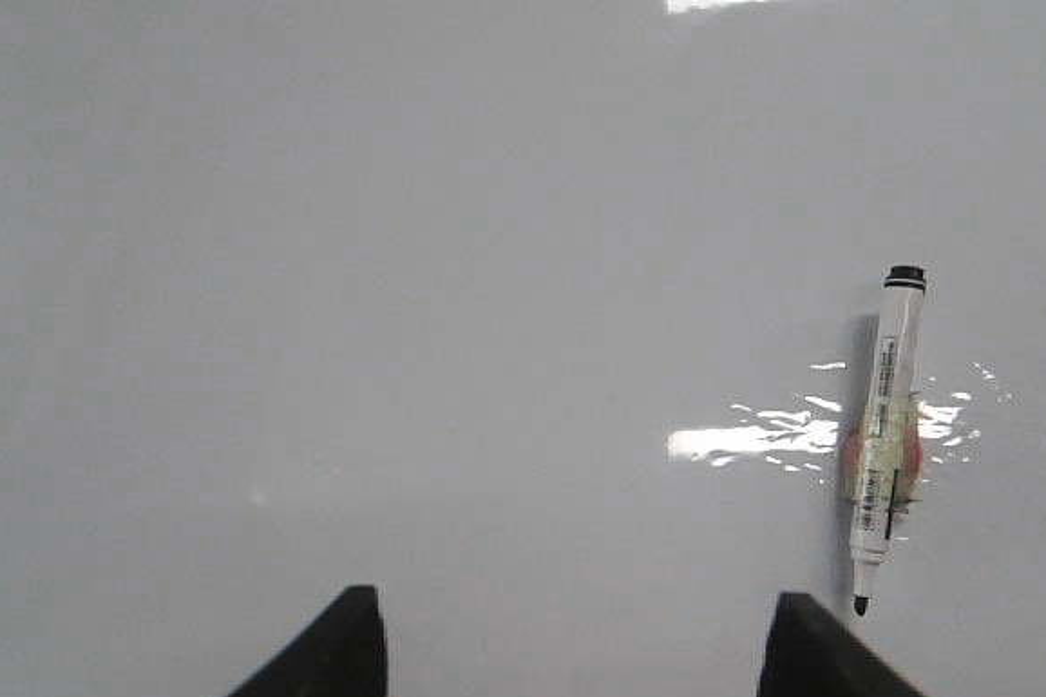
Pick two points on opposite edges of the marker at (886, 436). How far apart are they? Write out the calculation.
Physical size ≈ 13.7 cm
Endpoints: (866, 611), (906, 266)
Size in the image = √((906 − 866)² + (611 − 266)²) = 347 px
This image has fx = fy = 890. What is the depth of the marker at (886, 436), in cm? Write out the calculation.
Distance = focal length × physical size / size in the image = 890 × 13.7 / 347 = 35.1 cm
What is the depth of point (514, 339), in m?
0.39
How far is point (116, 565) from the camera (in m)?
0.38
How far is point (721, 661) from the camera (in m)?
0.37
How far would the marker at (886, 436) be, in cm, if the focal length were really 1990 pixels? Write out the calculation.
Distance = focal length × physical size / size in the image = 1990 × 13.7 / 347 = 78.6 cm
